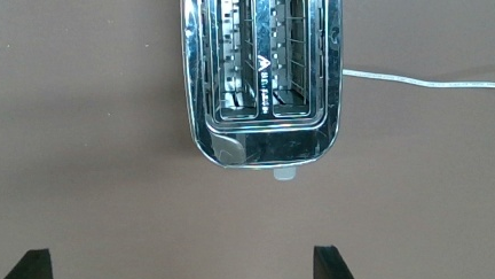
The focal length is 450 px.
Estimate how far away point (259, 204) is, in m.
0.645
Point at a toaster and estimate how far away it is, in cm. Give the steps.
Pixel: (262, 41)
Endpoints: (182, 40), (340, 40)
Size in the image = 340 - 182 = 158 px
Actual size ~ 15.4 cm
Distance = focal length * actual size / size in the image = 450 * 15.4 / 158 = 43.9 cm
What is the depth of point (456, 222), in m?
0.649
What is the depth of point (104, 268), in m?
0.661
